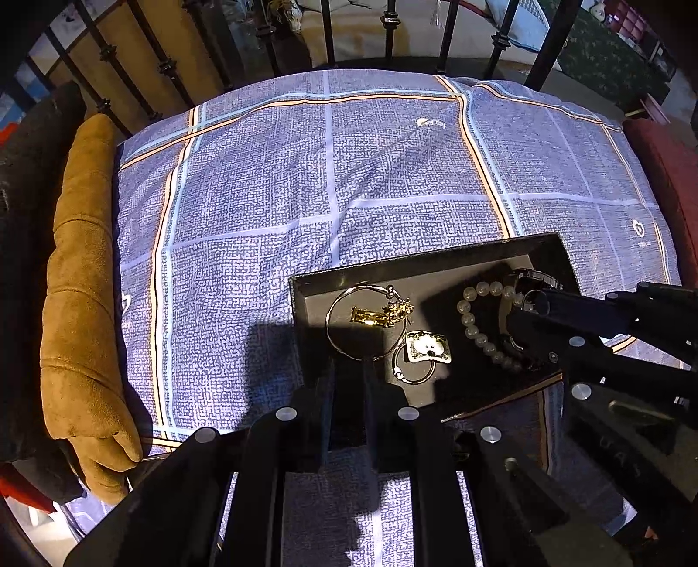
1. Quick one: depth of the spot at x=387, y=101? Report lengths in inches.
9.0 inches
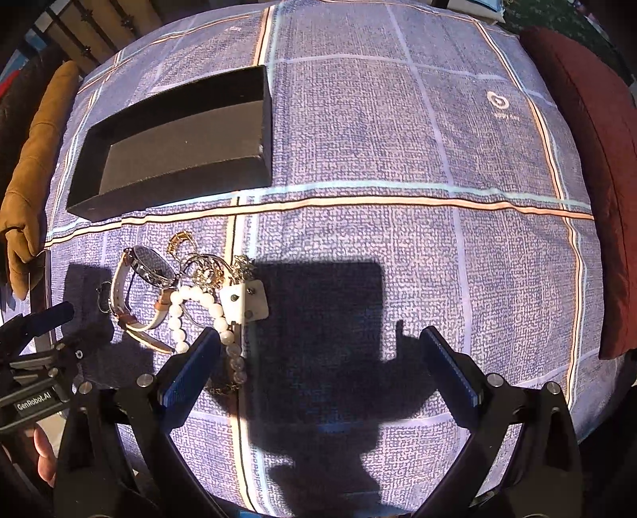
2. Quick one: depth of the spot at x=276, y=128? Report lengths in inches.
7.1 inches
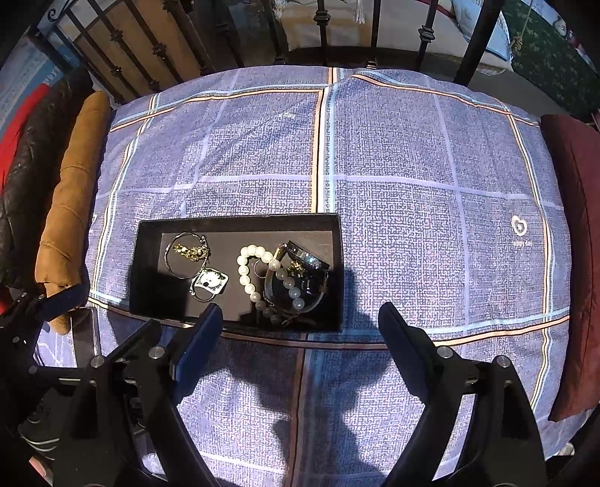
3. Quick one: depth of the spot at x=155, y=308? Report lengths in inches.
8.4 inches
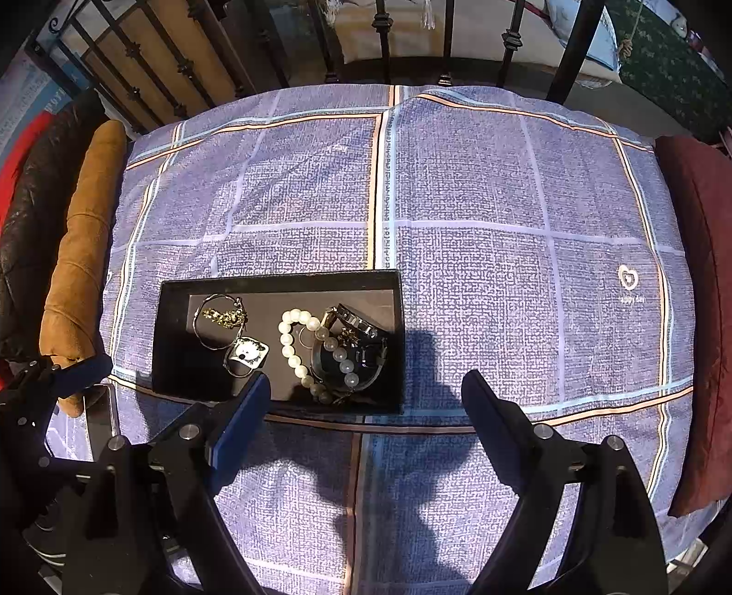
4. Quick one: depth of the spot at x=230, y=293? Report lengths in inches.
9.1 inches
